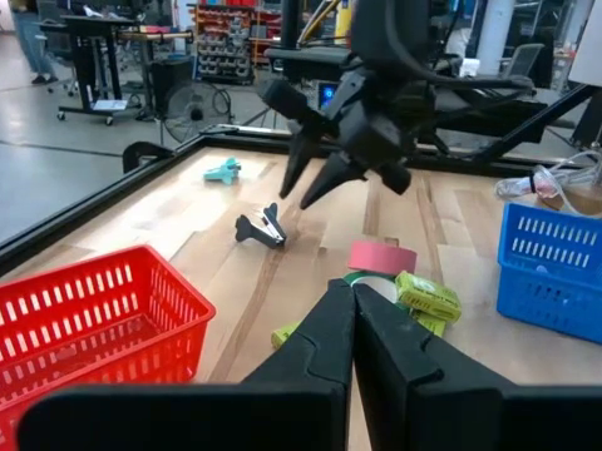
What distance is the dark claw-shaped staple remover located at (261,231) from the camera at? Roughly is fine.
Answer: 45 centimeters
Am I right that point (433,216) is closer to the camera than point (410,285), or not? Yes or no?
Answer: no
depth of point (82,103)
Roughly is fine.
Answer: 363 centimeters
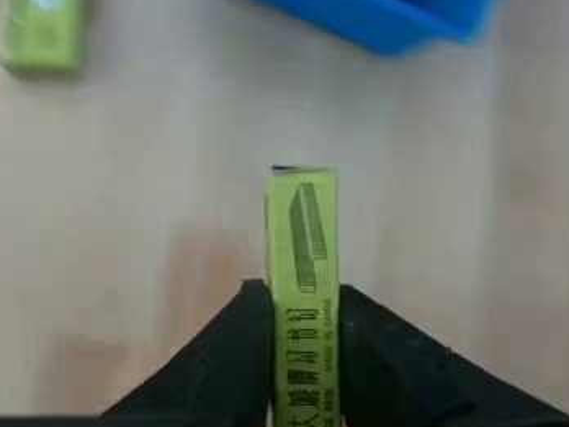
What distance is point (468,244) from the camera at? Roughly is fine.
Answer: 25 centimeters
Am I right that point (414,72) is closer to the camera than the small yellow-green box located at (301,242), or not? Yes or no?
Answer: no
depth of point (545,349)
Roughly is fine.
Answer: 25 centimeters
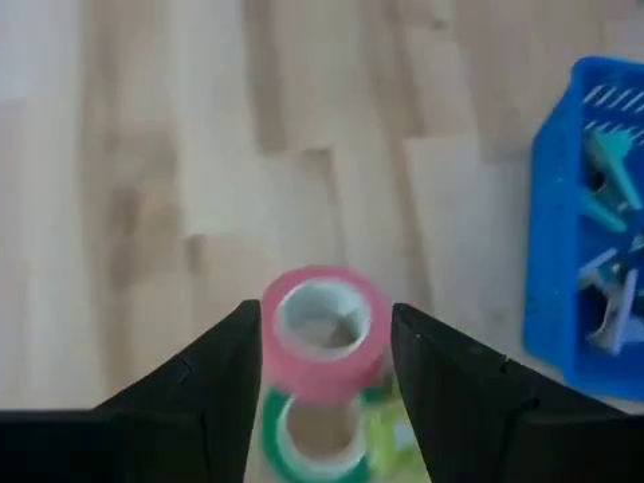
What distance is point (232,145) from the camera at? Roughly is fine.
Answer: 27 centimeters
Am I right that point (486,27) is closer to the camera than point (239,401), or not? Yes or no?
Answer: no
depth of point (448,58)
Roughly is fine.
Answer: 30 centimeters
